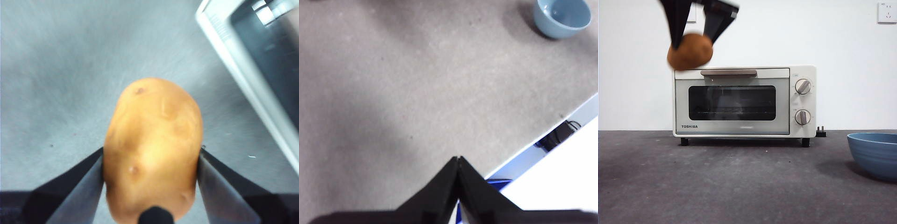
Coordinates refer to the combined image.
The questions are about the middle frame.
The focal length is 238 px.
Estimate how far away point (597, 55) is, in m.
0.520
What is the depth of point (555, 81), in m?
0.464
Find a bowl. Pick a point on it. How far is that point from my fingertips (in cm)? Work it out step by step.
Where the fingertips would meet: at (459, 173), depth ~ 12.3 cm
Bowl: at (562, 14), depth ~ 51.9 cm
Ahead = object depth - fingertip depth = 51.9 - 12.3 = 39.6 cm
Right of the fingertips ~ 22.6 cm
Down from the fingertips ~ -25.2 cm
Total distance = sqrt(ahead**2 + right**2 + down**2) = sqrt(39.6**2 + 22.6**2 + (-25.2)**2) = 52.1 cm
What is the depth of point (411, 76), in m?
0.400
